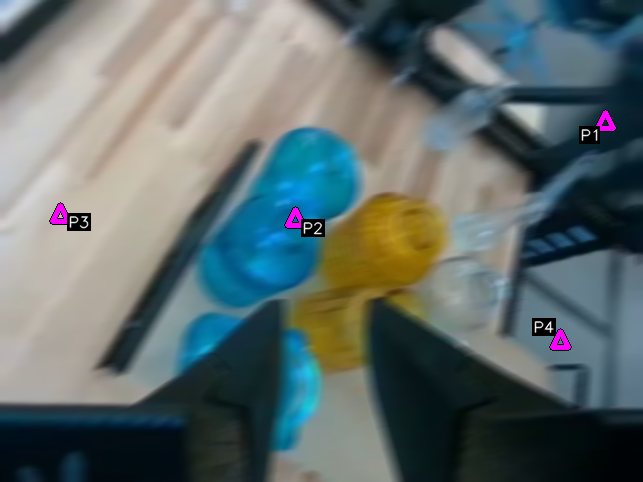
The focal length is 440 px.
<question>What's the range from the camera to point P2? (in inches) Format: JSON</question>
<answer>{"value_in": 10.3}</answer>
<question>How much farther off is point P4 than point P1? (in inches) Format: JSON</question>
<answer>{"value_in": 52.3}</answer>
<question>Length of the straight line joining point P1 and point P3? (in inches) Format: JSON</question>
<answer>{"value_in": 30.6}</answer>
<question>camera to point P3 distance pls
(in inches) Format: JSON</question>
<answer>{"value_in": 16.6}</answer>
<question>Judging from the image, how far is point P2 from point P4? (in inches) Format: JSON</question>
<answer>{"value_in": 84.0}</answer>
